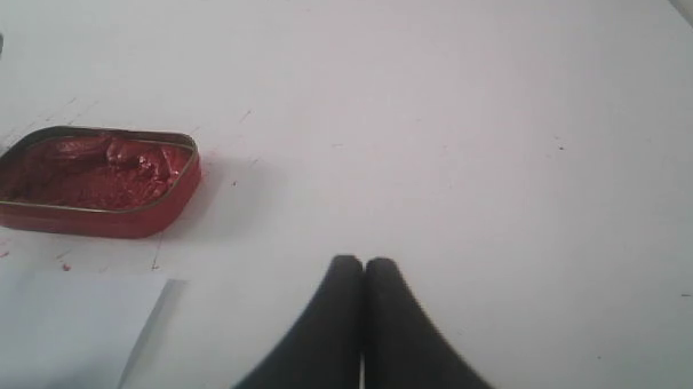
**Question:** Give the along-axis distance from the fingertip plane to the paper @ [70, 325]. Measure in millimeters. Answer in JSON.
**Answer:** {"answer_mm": 157}

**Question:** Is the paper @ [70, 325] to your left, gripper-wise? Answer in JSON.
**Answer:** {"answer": true}

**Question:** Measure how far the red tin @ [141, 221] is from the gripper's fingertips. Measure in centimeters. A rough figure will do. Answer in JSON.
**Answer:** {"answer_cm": 26}

